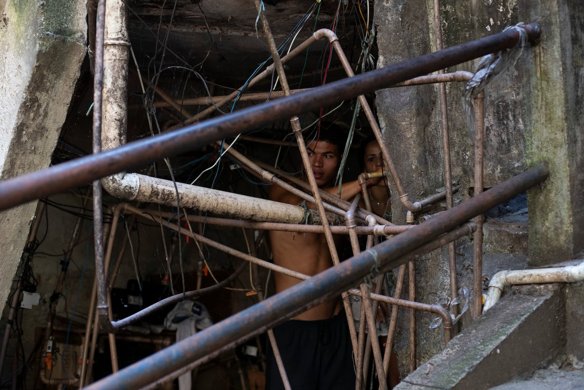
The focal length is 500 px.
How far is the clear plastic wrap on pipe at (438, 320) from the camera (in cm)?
257.0
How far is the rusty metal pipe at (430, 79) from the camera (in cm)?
216.2
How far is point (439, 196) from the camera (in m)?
2.711
